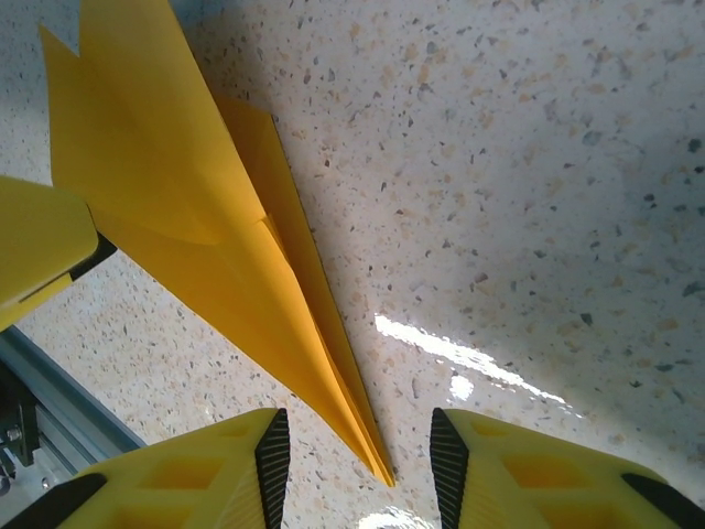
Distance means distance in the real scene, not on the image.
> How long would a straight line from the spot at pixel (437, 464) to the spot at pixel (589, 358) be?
Roughly 0.04 m
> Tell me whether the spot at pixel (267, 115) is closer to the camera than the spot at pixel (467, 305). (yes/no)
No
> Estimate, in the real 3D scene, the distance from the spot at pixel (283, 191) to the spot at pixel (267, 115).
Roughly 0.03 m
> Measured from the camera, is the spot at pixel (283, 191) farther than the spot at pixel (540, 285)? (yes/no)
Yes
